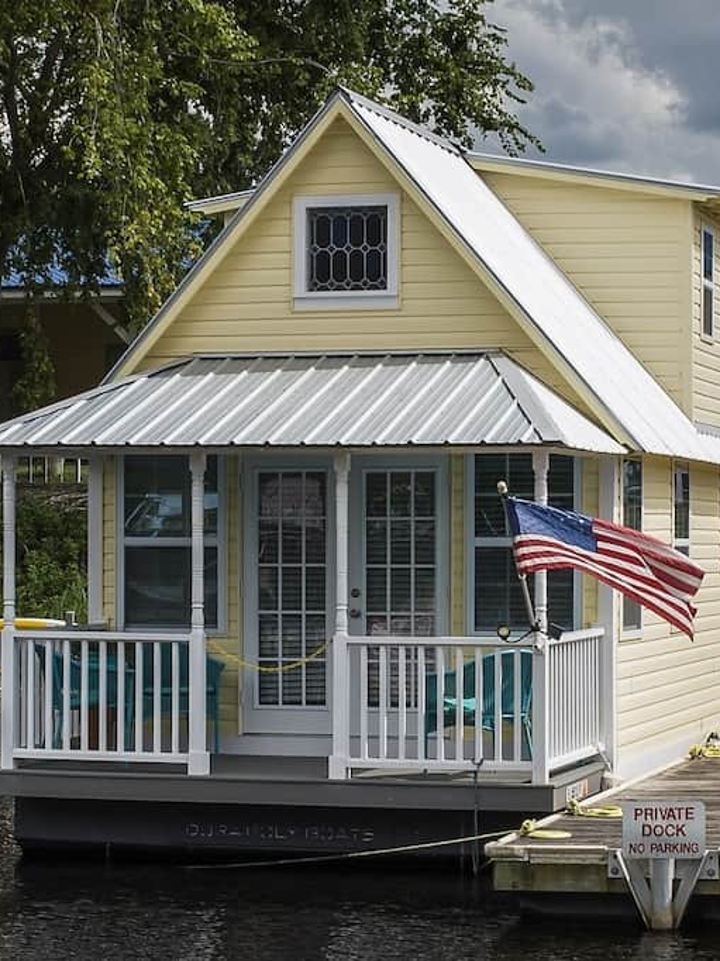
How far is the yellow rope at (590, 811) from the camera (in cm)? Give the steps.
Opposite edges: (565, 807), (622, 814)
Physical size ≈ 39.8 cm
Size in pixels = √((622 − 565)² + (814 − 807)²) = 57 px
Focal length ≈ 2310 px
Distance = focal length × physical size ÷ size in pixels = 2310 × 39.8 ÷ 57 = 1612.9 cm
